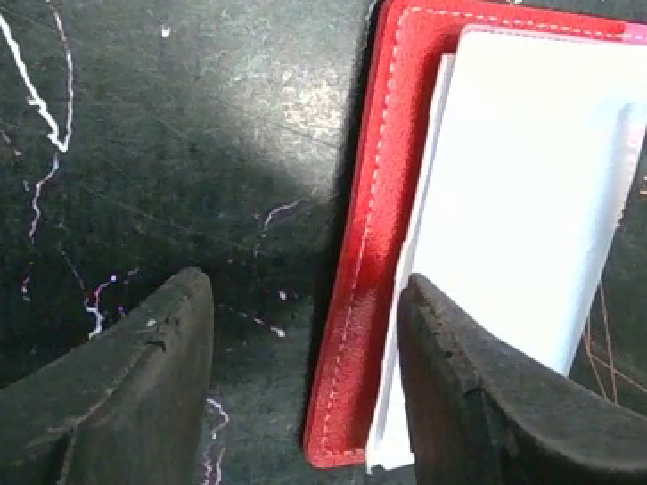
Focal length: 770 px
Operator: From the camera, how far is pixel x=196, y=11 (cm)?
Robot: About 13.0 centimetres.
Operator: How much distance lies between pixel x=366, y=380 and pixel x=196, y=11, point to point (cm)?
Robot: About 8.7 centimetres.
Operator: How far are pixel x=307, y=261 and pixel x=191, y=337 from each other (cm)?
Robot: About 4.3 centimetres.
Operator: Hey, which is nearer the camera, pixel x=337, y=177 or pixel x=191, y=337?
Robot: Pixel x=191, y=337.
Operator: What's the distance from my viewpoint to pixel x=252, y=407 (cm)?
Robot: About 16.7 centimetres.
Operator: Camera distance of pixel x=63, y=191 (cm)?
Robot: About 13.4 centimetres.
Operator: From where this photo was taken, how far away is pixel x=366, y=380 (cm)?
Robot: About 17.2 centimetres.
